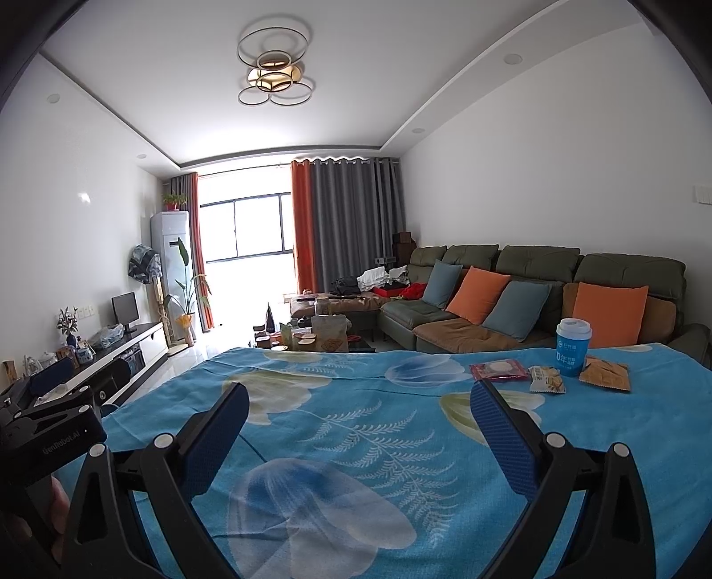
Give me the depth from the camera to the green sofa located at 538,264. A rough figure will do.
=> The camera's distance to the green sofa located at 538,264 comes out to 58 inches.
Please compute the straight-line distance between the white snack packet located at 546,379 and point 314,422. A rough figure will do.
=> The white snack packet located at 546,379 and point 314,422 sit about 12 inches from each other.
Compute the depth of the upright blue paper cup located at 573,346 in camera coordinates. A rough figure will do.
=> The camera sees the upright blue paper cup located at 573,346 at a depth of 12 inches.
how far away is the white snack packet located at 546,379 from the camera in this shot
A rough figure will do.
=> The estimated depth of the white snack packet located at 546,379 from the camera is 11 inches.
